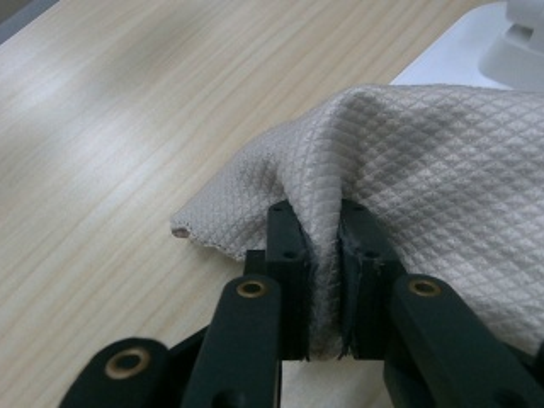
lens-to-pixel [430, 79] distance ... 5.2 in
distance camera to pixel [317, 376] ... 4.4 in
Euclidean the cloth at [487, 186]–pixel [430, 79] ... 2.7 in
